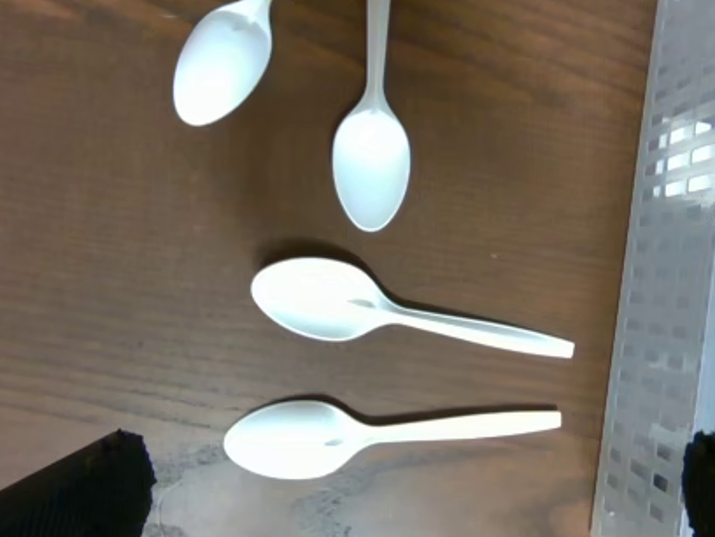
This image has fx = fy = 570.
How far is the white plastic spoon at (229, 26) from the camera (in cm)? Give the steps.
Physical size: about 3.2 cm
Opposite edges: (206, 17), (270, 44)
Size in the image = sqrt((270 - 206)^2 + (44 - 17)^2) = 69 px
Depth = focal length * physical size / size in the image = 570 * 3.2 / 69 = 26.4 cm
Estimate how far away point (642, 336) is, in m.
0.282
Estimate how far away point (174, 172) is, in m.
0.263
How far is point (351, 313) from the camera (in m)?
0.273
